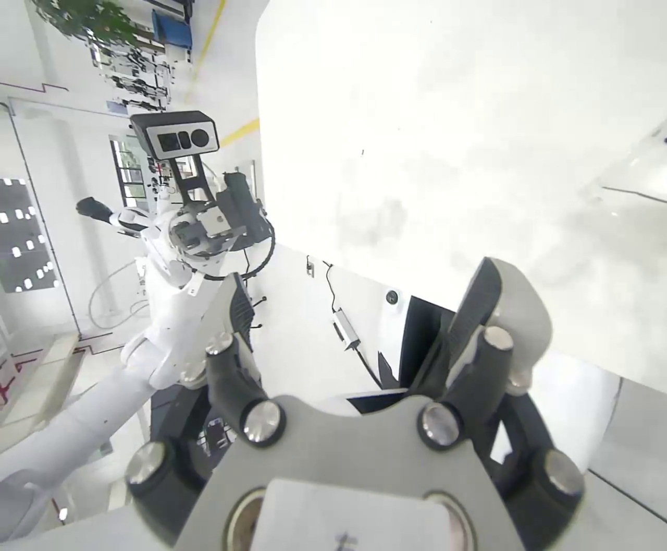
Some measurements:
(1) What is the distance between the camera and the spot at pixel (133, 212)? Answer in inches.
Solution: Maybe 89.1 inches.
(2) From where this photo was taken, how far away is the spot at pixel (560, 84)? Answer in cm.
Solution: I'd estimate 19.1 centimetres.
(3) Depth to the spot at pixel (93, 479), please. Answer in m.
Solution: Roughly 3.974 metres.
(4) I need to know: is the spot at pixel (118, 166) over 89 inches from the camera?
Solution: Yes.
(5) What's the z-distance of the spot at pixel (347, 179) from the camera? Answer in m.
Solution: The camera is 0.417 metres from the spot at pixel (347, 179).
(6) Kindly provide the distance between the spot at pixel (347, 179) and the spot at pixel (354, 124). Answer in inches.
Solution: It comes to 3.4 inches.
